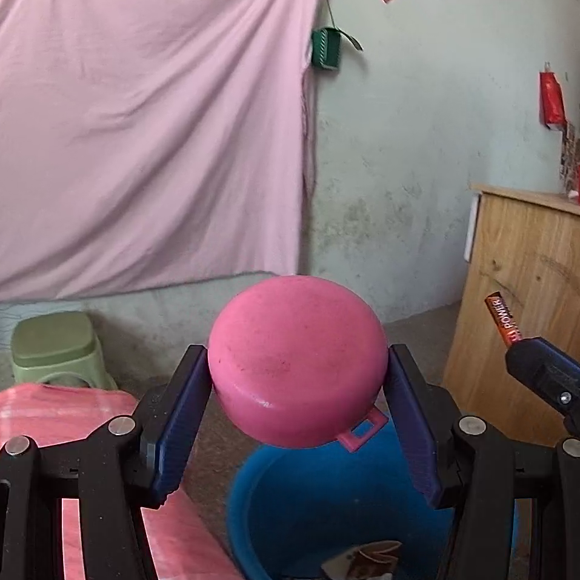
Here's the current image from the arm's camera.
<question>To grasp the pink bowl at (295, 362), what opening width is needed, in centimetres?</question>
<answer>I'd say 4.8 centimetres.</answer>
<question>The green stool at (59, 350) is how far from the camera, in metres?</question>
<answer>Approximately 0.712 metres.</answer>
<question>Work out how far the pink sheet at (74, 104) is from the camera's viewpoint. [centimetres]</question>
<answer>It's 76.3 centimetres away.</answer>
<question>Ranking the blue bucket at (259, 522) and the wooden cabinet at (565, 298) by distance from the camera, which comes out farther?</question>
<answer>Looks like the wooden cabinet.</answer>
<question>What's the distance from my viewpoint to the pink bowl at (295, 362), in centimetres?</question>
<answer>I'd say 9.3 centimetres.</answer>
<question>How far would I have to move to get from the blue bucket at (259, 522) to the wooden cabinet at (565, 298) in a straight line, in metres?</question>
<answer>I'd say 0.526 metres.</answer>
